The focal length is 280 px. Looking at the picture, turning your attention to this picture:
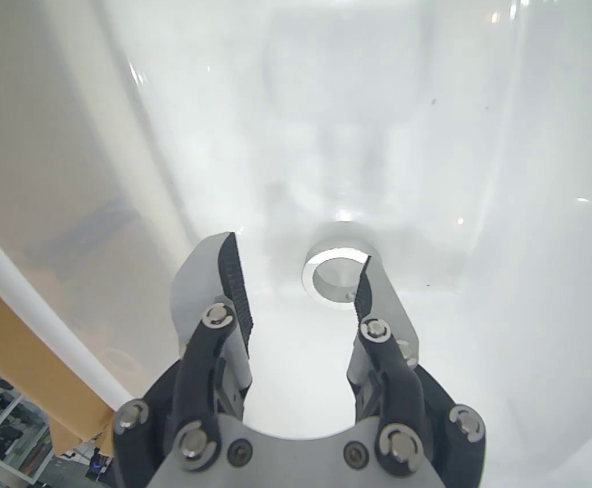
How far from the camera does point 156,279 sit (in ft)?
0.629

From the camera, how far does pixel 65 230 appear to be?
137mm

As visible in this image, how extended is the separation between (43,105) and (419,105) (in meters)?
0.178

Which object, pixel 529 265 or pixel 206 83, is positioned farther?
pixel 529 265

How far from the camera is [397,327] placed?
9.2 cm

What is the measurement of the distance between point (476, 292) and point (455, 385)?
4.40 inches

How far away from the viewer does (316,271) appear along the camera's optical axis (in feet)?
0.574

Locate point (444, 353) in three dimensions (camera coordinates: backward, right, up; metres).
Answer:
(-0.207, 0.117, -0.086)

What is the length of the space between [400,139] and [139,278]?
0.574ft

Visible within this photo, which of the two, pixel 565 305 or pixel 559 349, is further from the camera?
pixel 559 349

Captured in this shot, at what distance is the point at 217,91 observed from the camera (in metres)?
0.135

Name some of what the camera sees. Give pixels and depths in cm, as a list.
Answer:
- bin wall [112, 129]: 15.3 cm

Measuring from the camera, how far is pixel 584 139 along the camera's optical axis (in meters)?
0.117

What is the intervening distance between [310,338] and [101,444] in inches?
14.64

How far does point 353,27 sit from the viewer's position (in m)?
0.113

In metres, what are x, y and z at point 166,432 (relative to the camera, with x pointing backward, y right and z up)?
(-0.065, -0.033, -0.047)

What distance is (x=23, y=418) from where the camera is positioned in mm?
2871

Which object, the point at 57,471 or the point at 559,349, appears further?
the point at 57,471
